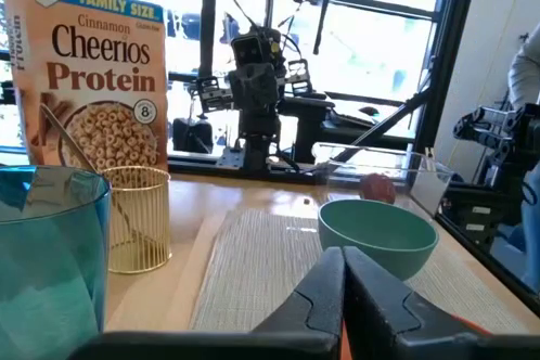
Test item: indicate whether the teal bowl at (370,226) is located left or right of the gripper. Easy: right.
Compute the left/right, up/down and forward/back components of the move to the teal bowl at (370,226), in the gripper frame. You'd move 8.2 cm right, 15.9 cm down and 37.8 cm forward.
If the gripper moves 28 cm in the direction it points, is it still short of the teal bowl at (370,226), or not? Yep.
